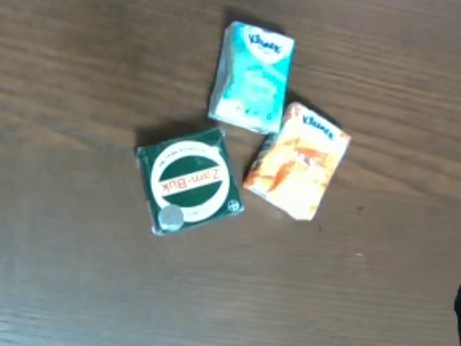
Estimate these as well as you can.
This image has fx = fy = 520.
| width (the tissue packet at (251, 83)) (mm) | 53 |
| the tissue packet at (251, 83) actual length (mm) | 76 |
